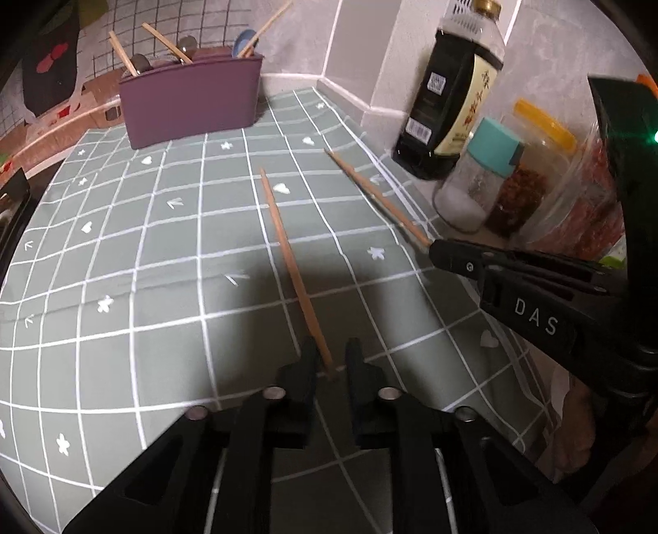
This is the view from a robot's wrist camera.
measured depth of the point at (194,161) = 229 mm.
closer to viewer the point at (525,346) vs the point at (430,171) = The point at (525,346).
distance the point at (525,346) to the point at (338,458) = 153 mm.
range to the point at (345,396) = 122 mm.
